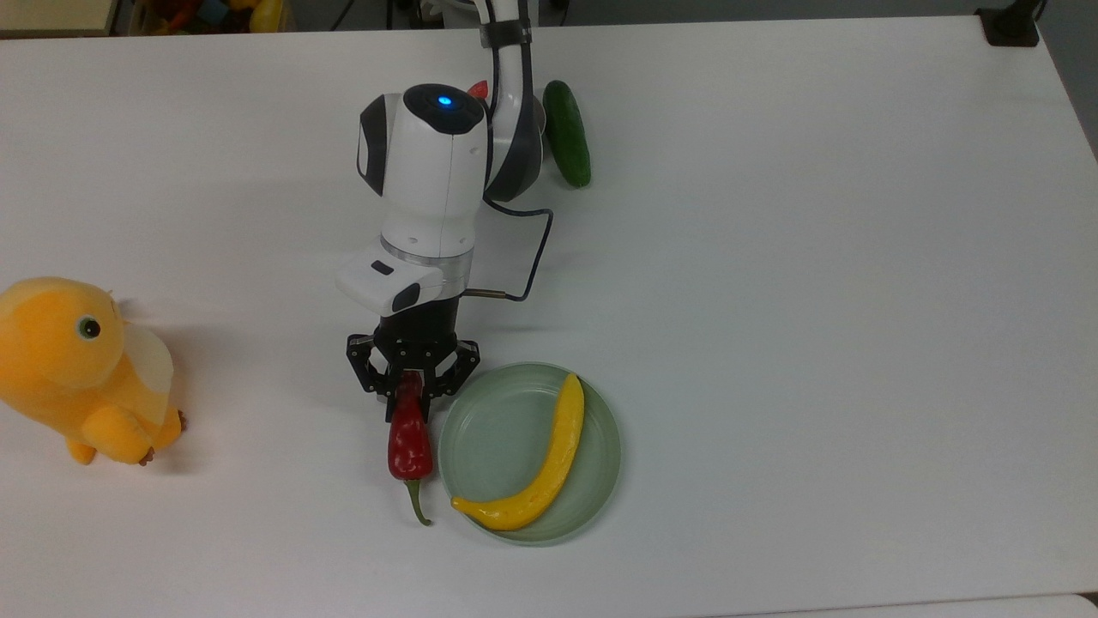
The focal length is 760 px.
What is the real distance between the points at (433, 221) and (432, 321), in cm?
11.1
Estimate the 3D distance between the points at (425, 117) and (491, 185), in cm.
14.8
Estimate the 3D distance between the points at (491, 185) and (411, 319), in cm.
15.7
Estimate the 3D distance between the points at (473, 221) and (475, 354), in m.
0.157
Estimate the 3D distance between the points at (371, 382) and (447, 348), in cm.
8.6
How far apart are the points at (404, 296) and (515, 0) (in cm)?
30.0
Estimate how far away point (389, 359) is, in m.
0.777
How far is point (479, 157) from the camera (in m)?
0.651
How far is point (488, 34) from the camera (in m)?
0.748
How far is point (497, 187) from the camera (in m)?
0.764
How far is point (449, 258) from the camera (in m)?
0.689
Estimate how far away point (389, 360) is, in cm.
77.7
